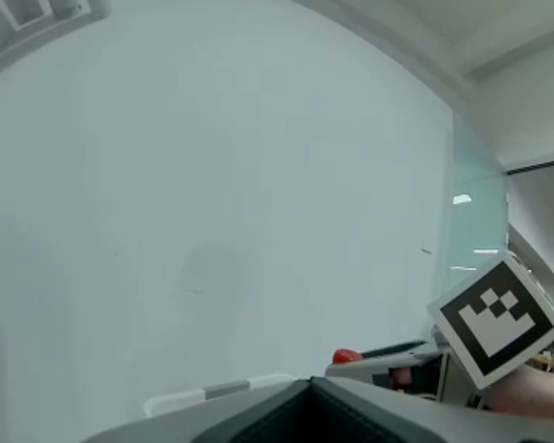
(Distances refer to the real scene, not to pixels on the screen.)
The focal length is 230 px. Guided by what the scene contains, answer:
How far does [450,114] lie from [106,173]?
1.97 m

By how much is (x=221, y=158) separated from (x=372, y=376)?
81.8 cm

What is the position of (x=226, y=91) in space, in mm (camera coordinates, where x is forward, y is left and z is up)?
(875, 203, 509)

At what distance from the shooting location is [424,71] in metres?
1.64

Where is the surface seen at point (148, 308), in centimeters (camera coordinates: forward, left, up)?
(68.8, 43.0, -27.0)

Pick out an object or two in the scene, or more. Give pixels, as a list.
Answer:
- glass partition (481,224)

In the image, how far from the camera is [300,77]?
3.228ft

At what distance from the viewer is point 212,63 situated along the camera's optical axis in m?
0.88

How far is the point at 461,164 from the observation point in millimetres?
1200

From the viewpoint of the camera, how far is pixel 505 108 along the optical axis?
1516mm

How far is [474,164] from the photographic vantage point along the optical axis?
1251 mm

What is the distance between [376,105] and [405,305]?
1051mm

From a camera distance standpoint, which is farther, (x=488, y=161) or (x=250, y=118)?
(x=488, y=161)

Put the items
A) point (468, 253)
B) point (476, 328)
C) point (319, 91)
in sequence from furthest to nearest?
point (468, 253), point (319, 91), point (476, 328)

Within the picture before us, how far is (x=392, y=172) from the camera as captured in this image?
1.07 meters

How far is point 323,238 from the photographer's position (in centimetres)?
90.6

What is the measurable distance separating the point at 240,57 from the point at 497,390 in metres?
1.19

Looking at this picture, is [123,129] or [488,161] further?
[488,161]
